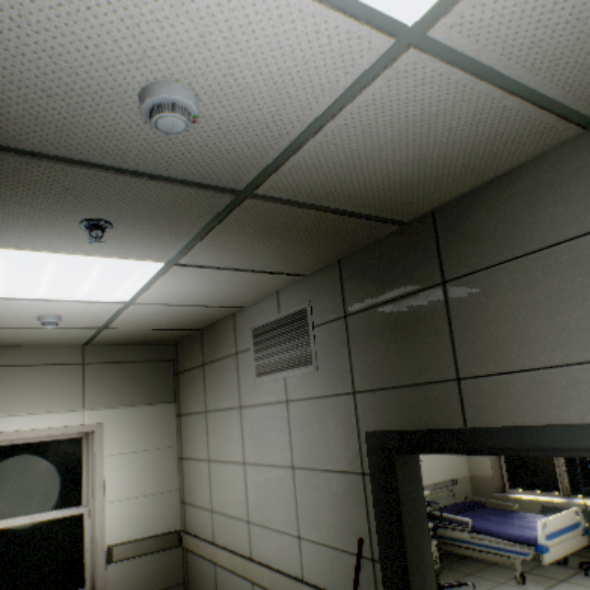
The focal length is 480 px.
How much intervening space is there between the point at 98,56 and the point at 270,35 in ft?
1.46

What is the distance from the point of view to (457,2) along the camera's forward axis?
122 centimetres

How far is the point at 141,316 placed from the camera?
4.21 meters

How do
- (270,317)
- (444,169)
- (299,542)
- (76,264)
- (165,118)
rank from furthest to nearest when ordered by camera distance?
(270,317)
(299,542)
(76,264)
(444,169)
(165,118)

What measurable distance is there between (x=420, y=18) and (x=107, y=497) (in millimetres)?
5312

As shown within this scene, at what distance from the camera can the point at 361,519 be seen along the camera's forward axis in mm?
2851

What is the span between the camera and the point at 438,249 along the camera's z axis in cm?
247

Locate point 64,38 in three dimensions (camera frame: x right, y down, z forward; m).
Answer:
(-0.56, -0.62, 1.23)

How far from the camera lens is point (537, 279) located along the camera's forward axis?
200 centimetres

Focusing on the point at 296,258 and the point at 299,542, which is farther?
the point at 299,542

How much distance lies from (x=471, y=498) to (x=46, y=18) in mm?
8655

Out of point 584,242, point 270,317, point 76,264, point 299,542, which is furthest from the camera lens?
point 270,317

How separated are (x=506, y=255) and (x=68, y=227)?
200 centimetres

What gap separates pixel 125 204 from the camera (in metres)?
2.12

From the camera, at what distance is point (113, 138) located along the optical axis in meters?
1.65

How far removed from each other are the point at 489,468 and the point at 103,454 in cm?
593

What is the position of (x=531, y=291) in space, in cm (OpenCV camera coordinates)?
(101, -1, 202)

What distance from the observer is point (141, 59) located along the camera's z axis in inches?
51.8

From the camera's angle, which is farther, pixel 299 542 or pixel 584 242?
pixel 299 542

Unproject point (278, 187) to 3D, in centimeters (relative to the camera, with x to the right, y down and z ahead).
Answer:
(-7, -45, 209)

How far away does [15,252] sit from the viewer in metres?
2.55

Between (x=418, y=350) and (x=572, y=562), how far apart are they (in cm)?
579
